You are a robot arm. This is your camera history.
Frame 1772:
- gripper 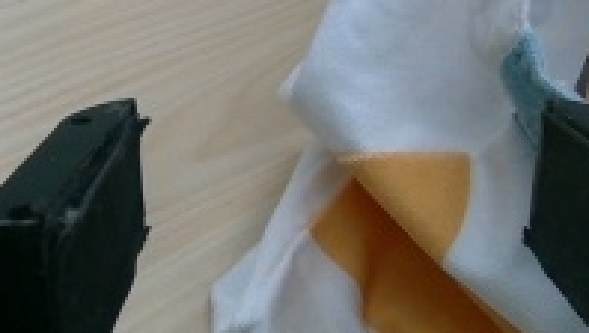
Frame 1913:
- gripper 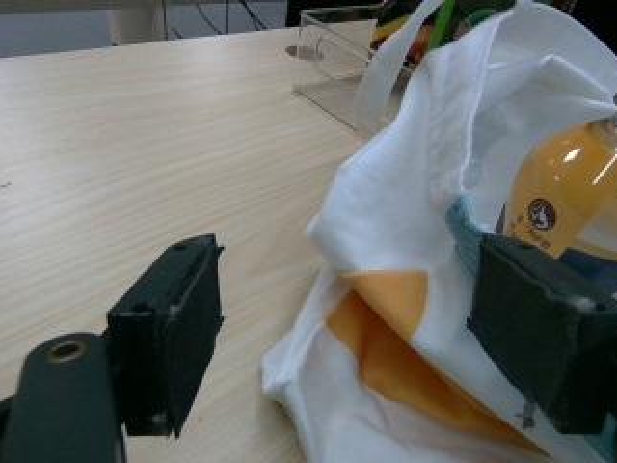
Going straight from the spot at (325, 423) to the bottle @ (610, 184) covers 13.7 cm.
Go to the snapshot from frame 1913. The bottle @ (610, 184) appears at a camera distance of 13.0 cm.
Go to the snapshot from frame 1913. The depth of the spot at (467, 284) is 16.5 cm.
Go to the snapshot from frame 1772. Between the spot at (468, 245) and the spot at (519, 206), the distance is 1.7 cm.
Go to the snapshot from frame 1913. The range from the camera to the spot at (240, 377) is 20.5 cm.
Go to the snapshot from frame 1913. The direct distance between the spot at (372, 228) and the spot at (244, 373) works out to 9.6 cm.
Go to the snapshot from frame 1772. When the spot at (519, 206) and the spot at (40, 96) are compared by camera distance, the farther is the spot at (40, 96).
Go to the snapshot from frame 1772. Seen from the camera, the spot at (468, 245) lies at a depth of 16.3 cm.
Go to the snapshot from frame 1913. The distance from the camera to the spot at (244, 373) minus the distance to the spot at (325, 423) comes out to 3.3 cm.
